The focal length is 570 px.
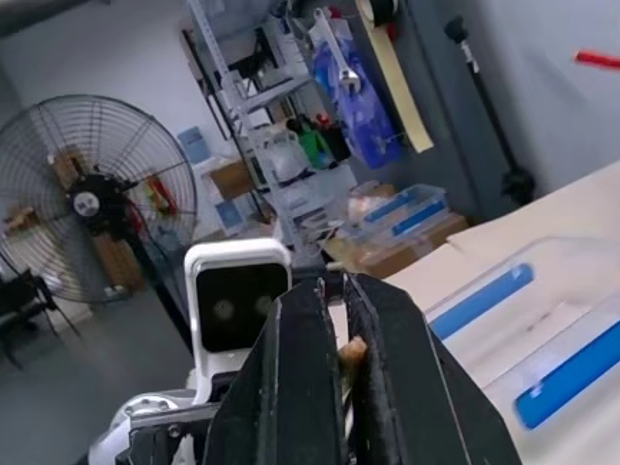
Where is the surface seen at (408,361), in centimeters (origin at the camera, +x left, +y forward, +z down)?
(-1.2, 7.0, 1.6)

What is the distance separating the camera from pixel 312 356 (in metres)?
0.071

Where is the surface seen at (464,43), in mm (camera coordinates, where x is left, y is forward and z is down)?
(-289, 1072, -353)

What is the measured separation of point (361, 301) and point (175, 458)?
0.198m

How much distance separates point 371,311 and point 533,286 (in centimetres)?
46.7

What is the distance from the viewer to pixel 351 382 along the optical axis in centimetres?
7.8

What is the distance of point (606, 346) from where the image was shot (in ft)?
1.172

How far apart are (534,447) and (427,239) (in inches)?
40.52

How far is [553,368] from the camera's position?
0.345 m

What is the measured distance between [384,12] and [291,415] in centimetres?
127.3

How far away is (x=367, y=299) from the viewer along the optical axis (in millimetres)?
84

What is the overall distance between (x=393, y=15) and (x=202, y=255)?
1138mm

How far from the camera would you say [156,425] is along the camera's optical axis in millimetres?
236

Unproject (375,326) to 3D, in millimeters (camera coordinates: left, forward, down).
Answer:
(-9, 77, 13)

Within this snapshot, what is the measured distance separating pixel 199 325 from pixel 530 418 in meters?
0.214

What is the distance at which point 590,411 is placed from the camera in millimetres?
378

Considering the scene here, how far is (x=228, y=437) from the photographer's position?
6.2cm

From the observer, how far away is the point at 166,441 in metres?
0.232
